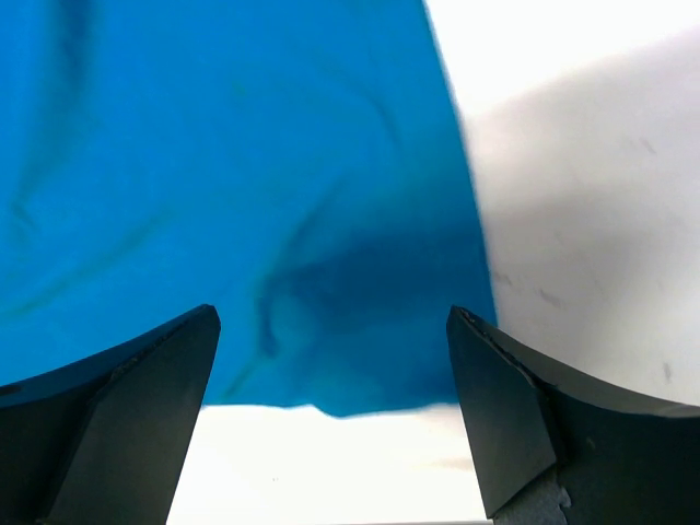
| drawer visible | No. |
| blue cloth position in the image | x=219, y=186 |
